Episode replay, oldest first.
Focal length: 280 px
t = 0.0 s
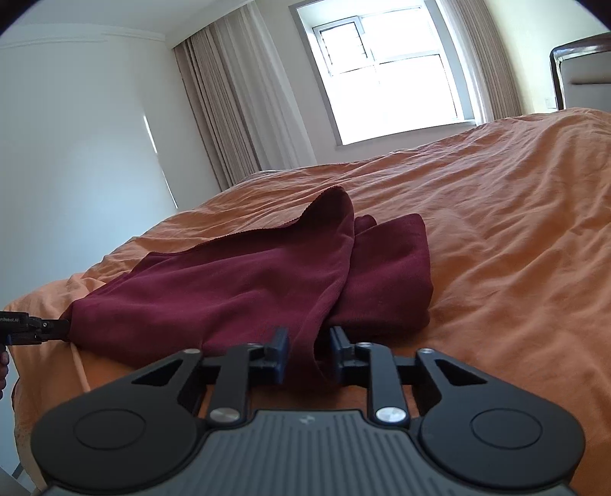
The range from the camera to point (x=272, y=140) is 2.64m.
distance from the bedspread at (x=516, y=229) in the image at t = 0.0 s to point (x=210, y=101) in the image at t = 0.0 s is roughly 3.13m
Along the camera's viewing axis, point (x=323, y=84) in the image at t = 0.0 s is 2.32m out.
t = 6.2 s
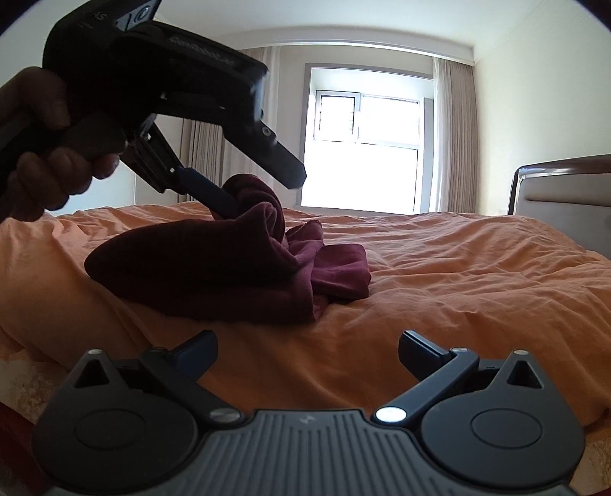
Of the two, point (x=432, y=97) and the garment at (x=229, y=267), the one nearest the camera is the garment at (x=229, y=267).
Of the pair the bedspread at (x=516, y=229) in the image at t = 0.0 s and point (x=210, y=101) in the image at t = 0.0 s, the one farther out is point (x=210, y=101) in the image at t = 0.0 s.
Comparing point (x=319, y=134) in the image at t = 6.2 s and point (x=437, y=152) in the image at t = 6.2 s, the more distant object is point (x=319, y=134) in the image at t = 6.2 s.
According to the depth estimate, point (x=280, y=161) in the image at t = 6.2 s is 0.14m from the camera.
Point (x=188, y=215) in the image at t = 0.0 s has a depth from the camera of 0.77m.
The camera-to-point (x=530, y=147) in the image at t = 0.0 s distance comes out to 0.36m.
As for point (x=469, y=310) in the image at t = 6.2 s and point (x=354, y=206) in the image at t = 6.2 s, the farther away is point (x=354, y=206) in the image at t = 6.2 s.
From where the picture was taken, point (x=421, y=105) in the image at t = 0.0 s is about 2.70m away.
